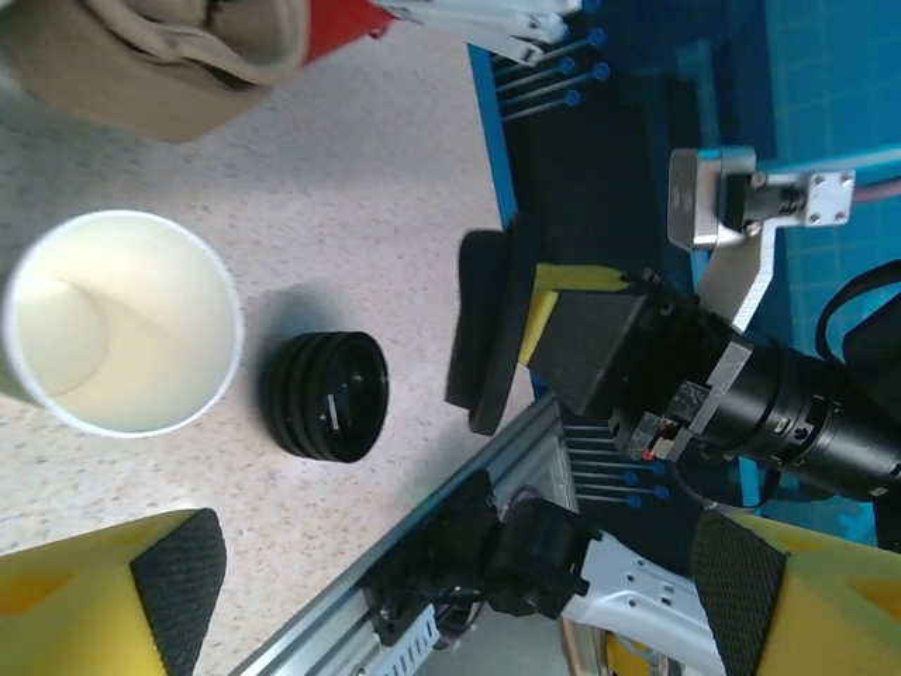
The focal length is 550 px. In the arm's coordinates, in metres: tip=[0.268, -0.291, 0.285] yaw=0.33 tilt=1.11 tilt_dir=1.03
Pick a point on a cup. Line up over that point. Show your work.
Cup: pixel (120, 324)
Where the gripper would land: left of the picture
Error right in the picture ~ 0.061 m
Error up in the picture ~ 0.069 m
Picture right, in the arm's axes = (cos(yaw), sin(yaw)) = (cos(0.33), sin(0.33)) = (0.946, 0.324)
Picture up, in the arm's axes = (-sin(yaw), cos(yaw)) = (-0.324, 0.946)
Move = error right * picture right + error up * picture up = 0.061 * (0.946, 0.324) + 0.069 * (-0.324, 0.946) = (0.035, 0.085) m
Target = tip + move = (0.268, -0.291) + (0.035, 0.085) = (0.303, -0.206) m
Distance to move = sqrt(0.035**2 + 0.085**2) = 0.092 m
Lined up to begin with (within 0.02 m)? 0.092 >= 0.02, so no
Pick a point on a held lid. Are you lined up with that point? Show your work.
Held lid: pixel (493, 333)
Where the gripper would land: left of the picture
Error right in the picture ~ 0.081 m
Error up in the picture ~ 0.048 m
Picture right, in the arm's axes = (cos(yaw), sin(yaw)) = (cos(0.33), sin(0.33)) = (0.946, 0.324)
Picture up, in the arm's axes = (-sin(yaw), cos(yaw)) = (-0.324, 0.946)
Move = error right * picture right + error up * picture up = 0.081 * (0.946, 0.324) + 0.048 * (-0.324, 0.946) = (0.061, 0.072) m
Target = tip + move = (0.268, -0.291) + (0.061, 0.072) = (0.329, -0.219) m
Distance to move = sqrt(0.061**2 + 0.072**2) = 0.094 m
Lined up (within 0.02 m)? 0.094 >= 0.02, so no
